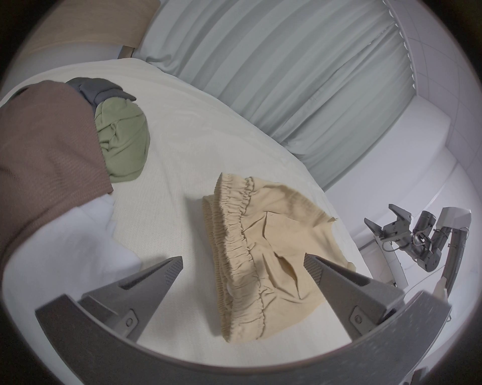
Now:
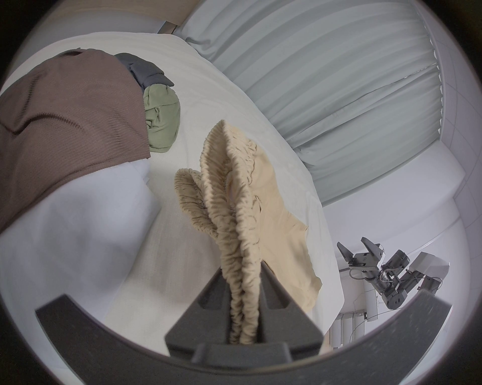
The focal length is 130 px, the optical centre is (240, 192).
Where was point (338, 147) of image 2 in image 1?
[323, 130]
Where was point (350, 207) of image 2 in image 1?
[350, 185]
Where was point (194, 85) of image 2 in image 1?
[161, 98]
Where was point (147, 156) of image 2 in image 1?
[107, 190]
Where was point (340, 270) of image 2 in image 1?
[360, 248]
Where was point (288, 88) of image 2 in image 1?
[259, 84]
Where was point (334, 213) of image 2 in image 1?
[336, 195]
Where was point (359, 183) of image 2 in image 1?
[352, 159]
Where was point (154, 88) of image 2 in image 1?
[108, 103]
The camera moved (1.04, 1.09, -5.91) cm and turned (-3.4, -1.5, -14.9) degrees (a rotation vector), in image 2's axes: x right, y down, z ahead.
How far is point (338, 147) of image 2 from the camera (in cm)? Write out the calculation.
Same point in image 1: (323, 130)
Lens distortion: too large to triangulate
Depth ≈ 117.1 cm
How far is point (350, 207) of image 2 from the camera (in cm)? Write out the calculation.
Same point in image 1: (350, 185)
Lens distortion: too large to triangulate
Depth ≈ 165.3 cm
